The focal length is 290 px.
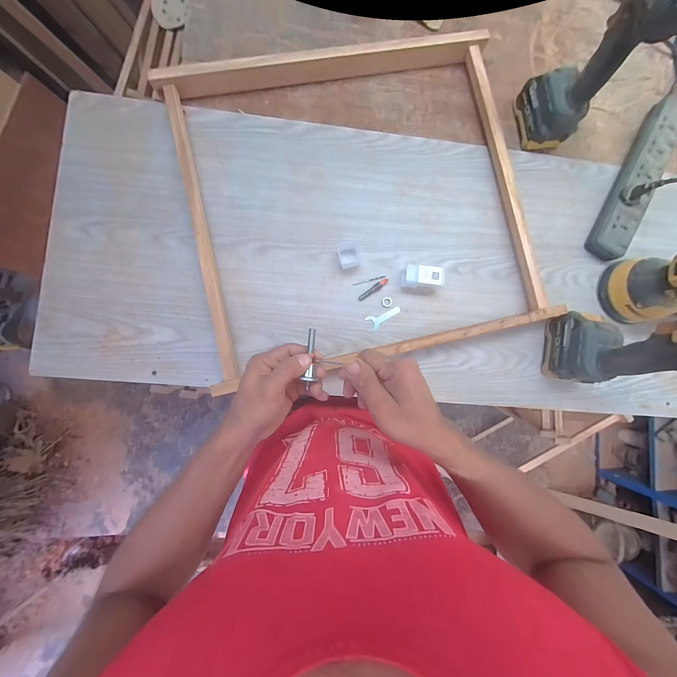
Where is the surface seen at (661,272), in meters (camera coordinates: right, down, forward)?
(0.522, -0.107, 0.462)

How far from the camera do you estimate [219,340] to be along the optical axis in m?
0.444

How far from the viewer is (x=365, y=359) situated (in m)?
0.305

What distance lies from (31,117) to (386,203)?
4.208ft

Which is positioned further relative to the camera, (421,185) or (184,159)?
(421,185)

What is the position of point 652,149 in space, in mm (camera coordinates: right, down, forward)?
(591, -356, 539)

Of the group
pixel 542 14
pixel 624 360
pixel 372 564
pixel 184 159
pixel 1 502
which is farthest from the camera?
pixel 1 502

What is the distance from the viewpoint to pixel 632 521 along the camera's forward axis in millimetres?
1208

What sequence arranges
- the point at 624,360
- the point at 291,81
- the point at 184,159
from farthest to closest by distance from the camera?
the point at 291,81 > the point at 184,159 > the point at 624,360

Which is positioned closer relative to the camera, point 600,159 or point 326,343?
point 326,343

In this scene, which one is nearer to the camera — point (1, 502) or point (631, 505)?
point (1, 502)

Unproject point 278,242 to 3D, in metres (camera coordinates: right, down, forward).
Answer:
(-0.105, -0.167, 0.496)

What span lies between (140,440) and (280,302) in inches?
46.75

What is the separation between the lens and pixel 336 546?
0.224m

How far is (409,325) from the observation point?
50.8 centimetres

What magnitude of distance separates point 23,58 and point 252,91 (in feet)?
4.087

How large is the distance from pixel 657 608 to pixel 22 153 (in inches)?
111.92

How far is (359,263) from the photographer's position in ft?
1.646

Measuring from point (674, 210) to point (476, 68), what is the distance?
0.491 m

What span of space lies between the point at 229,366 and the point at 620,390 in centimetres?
69.6

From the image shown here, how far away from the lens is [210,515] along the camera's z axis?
330 millimetres

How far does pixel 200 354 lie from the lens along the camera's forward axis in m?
0.471

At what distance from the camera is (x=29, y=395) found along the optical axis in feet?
3.871
